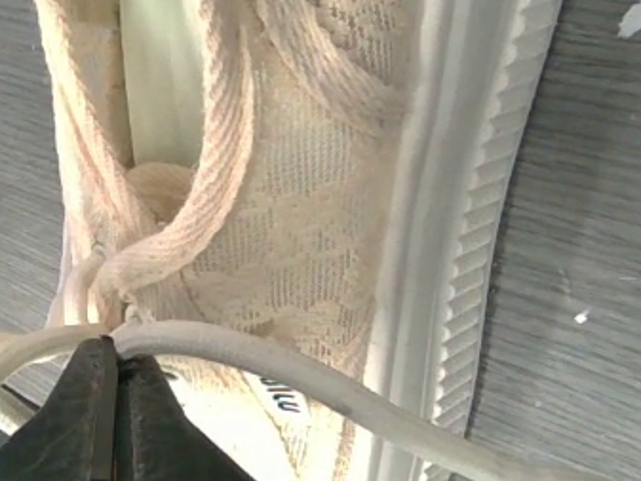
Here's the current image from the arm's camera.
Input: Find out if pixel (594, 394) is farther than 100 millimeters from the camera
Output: yes
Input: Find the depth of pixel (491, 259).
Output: about 190 millimeters
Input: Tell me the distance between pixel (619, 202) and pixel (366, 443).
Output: about 69 millimeters
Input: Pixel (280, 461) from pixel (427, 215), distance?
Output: about 63 millimeters
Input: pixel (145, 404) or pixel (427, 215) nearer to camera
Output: pixel (145, 404)
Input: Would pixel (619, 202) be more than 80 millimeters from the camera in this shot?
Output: yes
